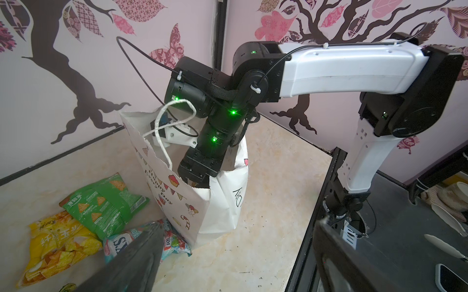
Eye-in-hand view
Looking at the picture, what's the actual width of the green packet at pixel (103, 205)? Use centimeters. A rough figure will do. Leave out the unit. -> 13
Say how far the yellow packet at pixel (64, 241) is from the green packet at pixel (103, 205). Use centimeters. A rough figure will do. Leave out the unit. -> 9
